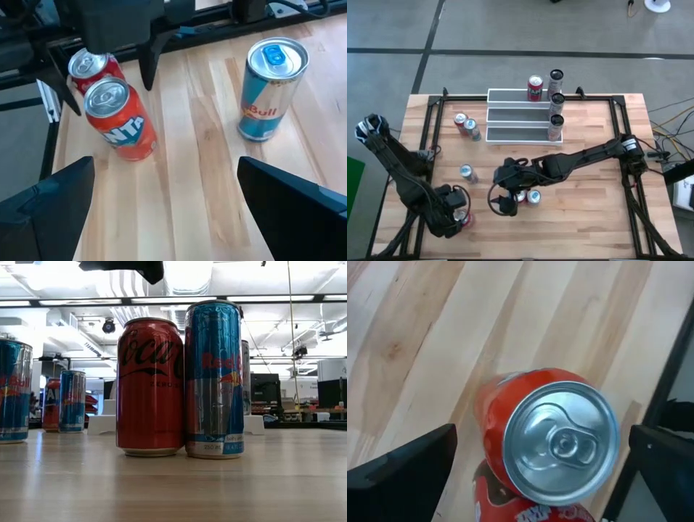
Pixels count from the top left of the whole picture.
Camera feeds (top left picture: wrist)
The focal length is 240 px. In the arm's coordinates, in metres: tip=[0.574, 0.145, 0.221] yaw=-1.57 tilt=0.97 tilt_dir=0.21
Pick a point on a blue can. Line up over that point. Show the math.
Blue can: pixel (270, 91)
Spot straight below the gripper: (209, 239)
Offset right in the image ~ 0.080 m
Offset up in the image ~ 0.109 m
Image right, in the arm's axes = (cos(yaw), sin(yaw)) = (cos(-1.57), sin(-1.57)) = (0.001, -1.000)
Image up, in the arm's axes = (-sin(yaw), cos(yaw)) = (1.000, 0.001)
Move = offset right * image right + offset up * image up = 0.080 * (0.001, -1.000) + 0.109 * (1.000, 0.001) = (0.109, -0.080) m
New position = tip + move = (0.574, 0.145) + (0.109, -0.080) = (0.683, 0.065) m
Length of the move = sqrt(0.109**2 + (-0.080)**2) = 0.135 m
Lined up to begin with (within 0.02 m)? 0.135 >= 0.02, so no
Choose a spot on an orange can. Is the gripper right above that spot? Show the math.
Orange can: pixel (118, 119)
Spot straight below the gripper: (209, 239)
Offset right in the image ~ -0.072 m
Offset up in the image ~ 0.103 m
Image right, in the arm's axes = (cos(yaw), sin(yaw)) = (cos(-1.57), sin(-1.57)) = (0.001, -1.000)
Image up, in the arm's axes = (-sin(yaw), cos(yaw)) = (1.000, 0.001)
Move = offset right * image right + offset up * image up = -0.072 * (0.001, -1.000) + 0.103 * (1.000, 0.001) = (0.103, 0.072) m
New position = tip + move = (0.574, 0.145) + (0.103, 0.072) = (0.677, 0.217) m
Length of the move = sqrt(0.103**2 + 0.072**2) = 0.126 m
Lined up (within 0.02 m)? 0.126 >= 0.02, so no
